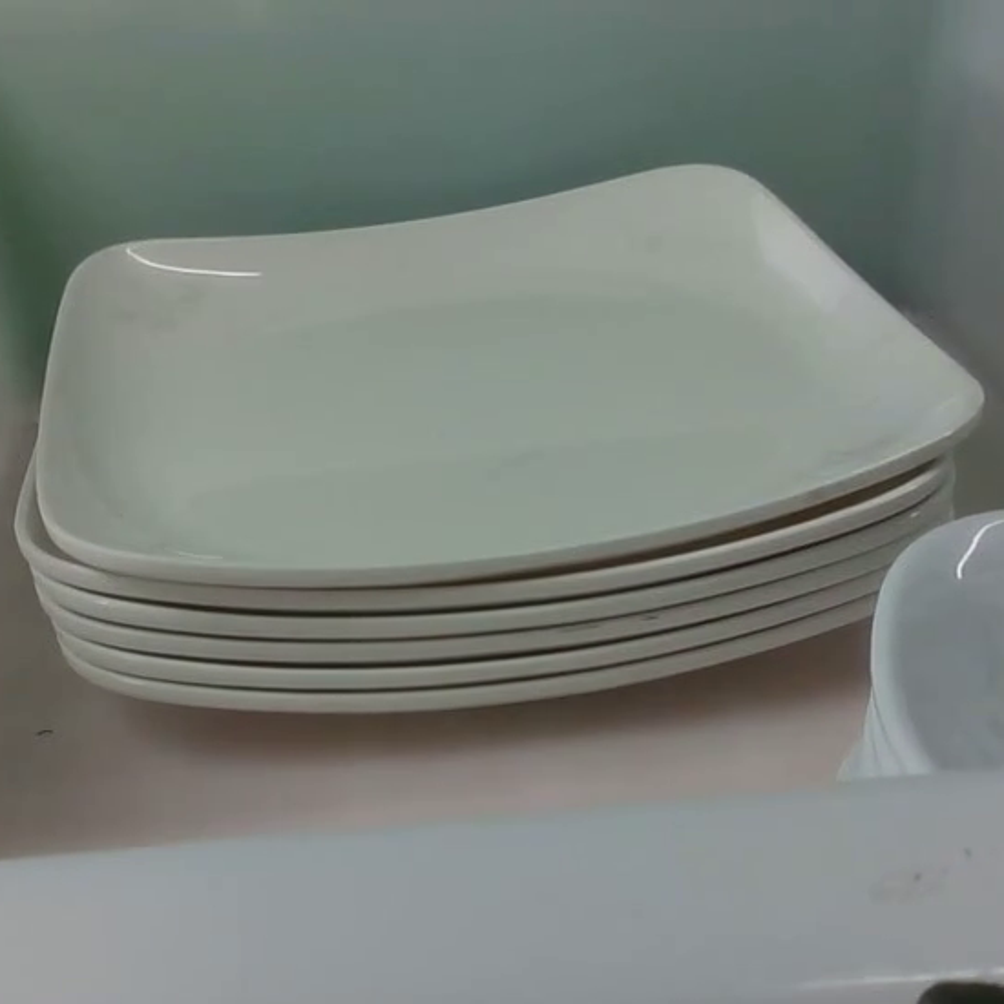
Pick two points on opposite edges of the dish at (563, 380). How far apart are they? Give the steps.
Actual size ~ 23.5 cm
Edges: (38, 449), (911, 326)
Size in pixels = sqrt((911 - 38)**2 + (449 - 326)**2) = 882 px
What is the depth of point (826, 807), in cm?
15.3
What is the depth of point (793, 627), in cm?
39.2
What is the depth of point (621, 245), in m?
0.54
